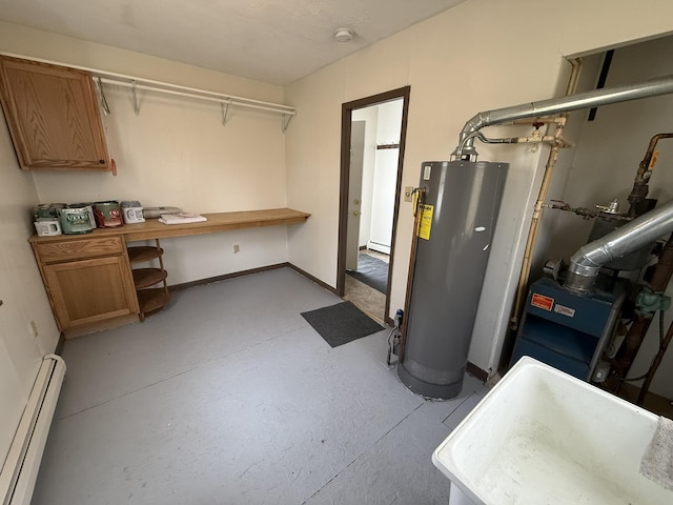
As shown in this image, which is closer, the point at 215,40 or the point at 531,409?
the point at 531,409

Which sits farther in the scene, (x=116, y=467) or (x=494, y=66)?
(x=494, y=66)

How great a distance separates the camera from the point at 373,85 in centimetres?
226

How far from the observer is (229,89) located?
3018 millimetres

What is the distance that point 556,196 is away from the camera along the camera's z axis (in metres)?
1.85

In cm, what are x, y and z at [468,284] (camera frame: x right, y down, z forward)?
(77, 19, 154)

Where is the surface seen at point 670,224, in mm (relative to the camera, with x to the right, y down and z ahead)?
(1492, -125, 1170)

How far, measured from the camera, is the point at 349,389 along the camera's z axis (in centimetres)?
182

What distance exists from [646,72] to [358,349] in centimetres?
266

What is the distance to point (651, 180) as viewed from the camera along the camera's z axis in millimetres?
1647

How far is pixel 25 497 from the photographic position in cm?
108

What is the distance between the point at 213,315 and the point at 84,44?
8.58 ft

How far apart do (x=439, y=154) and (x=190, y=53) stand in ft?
8.03

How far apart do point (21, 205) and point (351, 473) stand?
9.46 ft

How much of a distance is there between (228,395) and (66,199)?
2378 millimetres

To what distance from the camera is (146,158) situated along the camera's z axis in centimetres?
270

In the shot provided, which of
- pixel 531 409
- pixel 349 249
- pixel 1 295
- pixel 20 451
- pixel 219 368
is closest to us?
pixel 531 409

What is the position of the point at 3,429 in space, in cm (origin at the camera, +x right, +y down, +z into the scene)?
(-148, 79, 116)

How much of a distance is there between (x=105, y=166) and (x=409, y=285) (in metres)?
2.75

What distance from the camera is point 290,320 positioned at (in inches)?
103

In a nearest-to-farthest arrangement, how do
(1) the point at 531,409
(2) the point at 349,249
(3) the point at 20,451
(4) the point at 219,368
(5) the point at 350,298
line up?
(1) the point at 531,409 < (3) the point at 20,451 < (4) the point at 219,368 < (5) the point at 350,298 < (2) the point at 349,249

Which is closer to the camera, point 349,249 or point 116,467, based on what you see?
point 116,467

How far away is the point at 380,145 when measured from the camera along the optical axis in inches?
181
